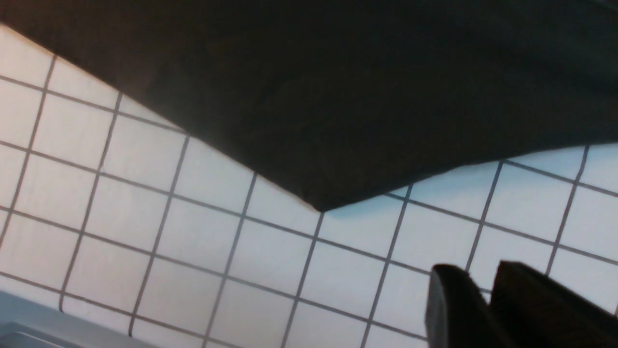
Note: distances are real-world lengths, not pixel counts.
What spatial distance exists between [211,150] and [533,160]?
0.206 meters

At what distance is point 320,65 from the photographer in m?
0.277

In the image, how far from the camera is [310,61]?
277mm

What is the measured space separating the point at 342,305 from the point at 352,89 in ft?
0.455

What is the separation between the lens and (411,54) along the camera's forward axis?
273 mm

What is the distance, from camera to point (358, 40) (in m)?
0.271

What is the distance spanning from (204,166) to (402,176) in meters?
0.128

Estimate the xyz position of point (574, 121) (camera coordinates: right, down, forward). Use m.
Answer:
(0.160, -0.038, 0.275)

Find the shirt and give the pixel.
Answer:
[338, 96]

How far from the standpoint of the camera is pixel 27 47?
29.0cm

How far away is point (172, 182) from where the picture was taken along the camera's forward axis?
0.287 meters

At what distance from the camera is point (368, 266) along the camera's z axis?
282 mm

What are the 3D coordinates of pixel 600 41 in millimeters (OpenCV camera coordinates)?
(176, -88, 274)

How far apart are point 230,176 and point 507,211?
17.9 cm

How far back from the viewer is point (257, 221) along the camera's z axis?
28.5cm
